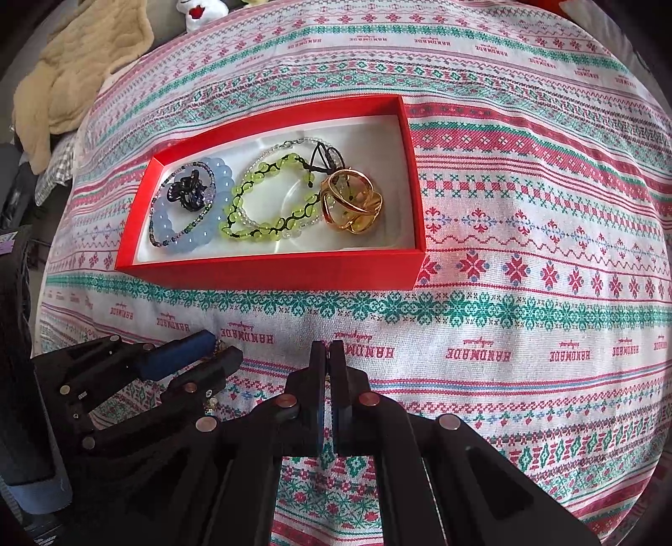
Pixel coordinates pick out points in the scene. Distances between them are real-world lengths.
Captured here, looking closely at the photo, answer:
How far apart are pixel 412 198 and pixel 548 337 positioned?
4.69 inches

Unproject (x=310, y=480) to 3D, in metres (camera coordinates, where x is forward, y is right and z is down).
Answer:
(0.120, -0.011, 0.116)

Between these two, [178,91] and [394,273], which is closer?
[394,273]

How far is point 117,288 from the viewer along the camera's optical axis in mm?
185

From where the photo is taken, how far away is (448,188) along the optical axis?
146 millimetres

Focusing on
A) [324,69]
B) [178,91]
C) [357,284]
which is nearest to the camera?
[357,284]

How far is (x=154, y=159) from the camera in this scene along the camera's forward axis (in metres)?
0.149

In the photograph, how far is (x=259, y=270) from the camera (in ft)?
0.381

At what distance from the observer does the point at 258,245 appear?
127mm

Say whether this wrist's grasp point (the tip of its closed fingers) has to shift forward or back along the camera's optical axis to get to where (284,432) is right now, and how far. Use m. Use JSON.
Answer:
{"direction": "back", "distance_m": 0.060}

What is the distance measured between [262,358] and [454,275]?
0.402 feet

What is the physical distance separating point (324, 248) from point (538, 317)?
13.2 cm

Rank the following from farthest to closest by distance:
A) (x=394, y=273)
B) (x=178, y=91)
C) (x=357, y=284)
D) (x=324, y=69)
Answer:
(x=178, y=91) > (x=324, y=69) > (x=357, y=284) > (x=394, y=273)

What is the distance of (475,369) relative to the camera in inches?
4.74

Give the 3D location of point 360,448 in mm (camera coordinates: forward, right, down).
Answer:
(65, 9, 49)

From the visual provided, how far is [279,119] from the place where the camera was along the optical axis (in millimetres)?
129

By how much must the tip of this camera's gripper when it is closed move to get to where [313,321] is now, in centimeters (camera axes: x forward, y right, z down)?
(1.4, -1.0, -1.5)

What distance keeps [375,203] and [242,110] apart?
183mm

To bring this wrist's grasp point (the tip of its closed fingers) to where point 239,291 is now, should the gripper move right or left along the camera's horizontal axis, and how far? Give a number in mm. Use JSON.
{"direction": "left", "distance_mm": 58}

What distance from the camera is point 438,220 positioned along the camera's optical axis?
145 mm

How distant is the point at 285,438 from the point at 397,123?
0.151 meters

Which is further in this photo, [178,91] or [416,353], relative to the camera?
[178,91]

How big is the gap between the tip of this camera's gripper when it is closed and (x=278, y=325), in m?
0.038

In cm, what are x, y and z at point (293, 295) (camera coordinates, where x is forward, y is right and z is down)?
(14.9, -2.0, 0.7)

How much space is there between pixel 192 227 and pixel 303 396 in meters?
0.108

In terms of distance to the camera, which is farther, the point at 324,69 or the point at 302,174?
the point at 324,69

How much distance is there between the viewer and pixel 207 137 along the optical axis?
139 millimetres
